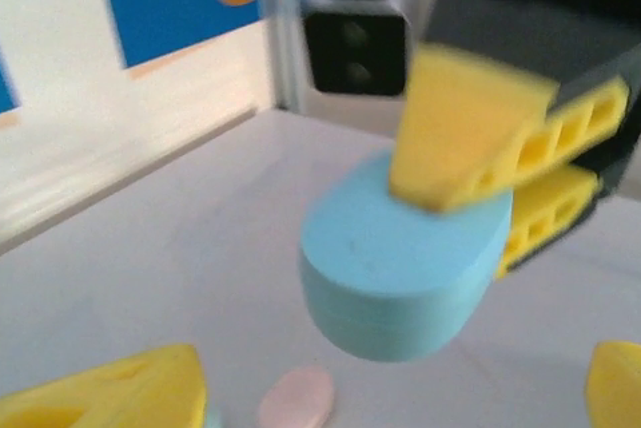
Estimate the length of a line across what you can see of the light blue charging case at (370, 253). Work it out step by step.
Physical size ~ 3.9 cm
Opposite edges: (301, 231), (484, 291)
Size in the image = sqrt((484 - 301)**2 + (291 - 231)**2) = 193 px
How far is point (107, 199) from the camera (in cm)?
60.6
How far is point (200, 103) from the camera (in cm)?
73.9
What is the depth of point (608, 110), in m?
0.13
